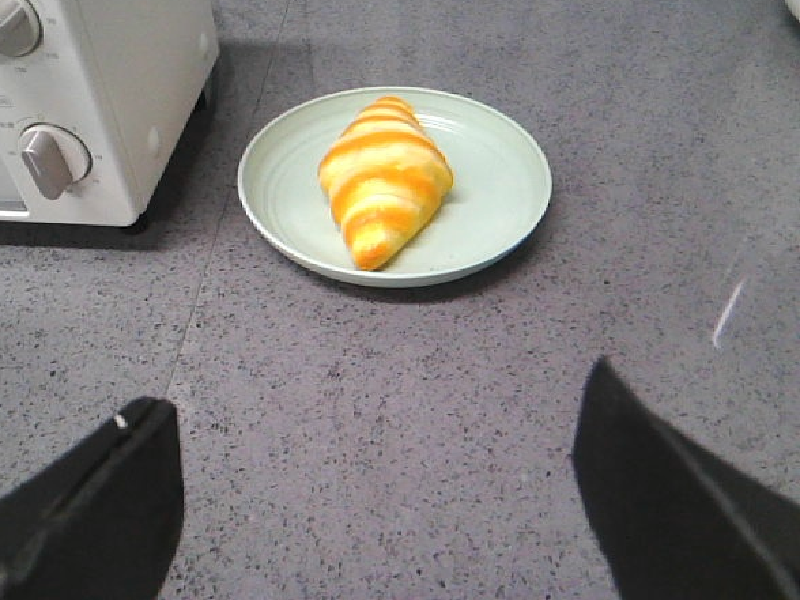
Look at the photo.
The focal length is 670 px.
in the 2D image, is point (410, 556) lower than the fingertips yes
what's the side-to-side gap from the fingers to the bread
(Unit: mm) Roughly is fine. 9 mm to the right
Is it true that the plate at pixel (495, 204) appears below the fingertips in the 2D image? no
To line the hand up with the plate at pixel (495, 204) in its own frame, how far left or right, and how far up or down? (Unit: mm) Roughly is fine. 82 mm to the right and 49 mm down
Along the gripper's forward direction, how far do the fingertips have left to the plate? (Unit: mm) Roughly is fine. 320 mm
